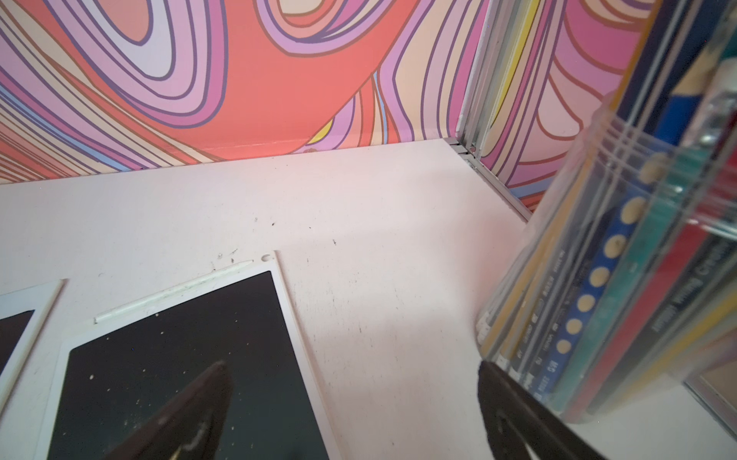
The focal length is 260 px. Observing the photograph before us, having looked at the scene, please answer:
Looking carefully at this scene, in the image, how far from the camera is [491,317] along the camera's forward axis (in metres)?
0.171

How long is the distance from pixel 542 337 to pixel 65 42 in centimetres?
52.0

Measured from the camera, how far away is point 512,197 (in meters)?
0.347

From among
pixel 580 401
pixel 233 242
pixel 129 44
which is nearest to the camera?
pixel 580 401

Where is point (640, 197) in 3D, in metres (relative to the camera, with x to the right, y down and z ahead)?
(0.093, -0.010, 0.085)

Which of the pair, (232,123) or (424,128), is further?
(424,128)

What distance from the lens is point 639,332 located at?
0.107m

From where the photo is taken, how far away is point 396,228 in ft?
0.917

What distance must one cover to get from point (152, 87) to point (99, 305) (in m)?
0.265

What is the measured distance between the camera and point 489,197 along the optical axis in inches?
12.85

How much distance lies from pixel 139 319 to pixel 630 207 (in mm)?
294

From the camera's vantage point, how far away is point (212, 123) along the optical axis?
1.205ft

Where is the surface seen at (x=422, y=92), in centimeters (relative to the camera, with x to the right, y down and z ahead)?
(9.9, -20.2, 40.9)

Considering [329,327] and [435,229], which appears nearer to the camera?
[329,327]

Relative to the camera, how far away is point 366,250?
0.255 m

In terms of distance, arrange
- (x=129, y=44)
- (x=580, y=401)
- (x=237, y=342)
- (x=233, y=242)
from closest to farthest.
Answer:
(x=580, y=401)
(x=237, y=342)
(x=233, y=242)
(x=129, y=44)

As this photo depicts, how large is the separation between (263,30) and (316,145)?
149 millimetres

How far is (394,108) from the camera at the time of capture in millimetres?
414

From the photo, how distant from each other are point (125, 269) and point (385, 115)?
0.374 meters

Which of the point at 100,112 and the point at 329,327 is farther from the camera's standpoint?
the point at 100,112

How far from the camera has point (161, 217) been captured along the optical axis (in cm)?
28.4

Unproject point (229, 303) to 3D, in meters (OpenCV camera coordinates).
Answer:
(-0.106, 0.056, 0.209)

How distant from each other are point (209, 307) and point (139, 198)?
0.658 ft
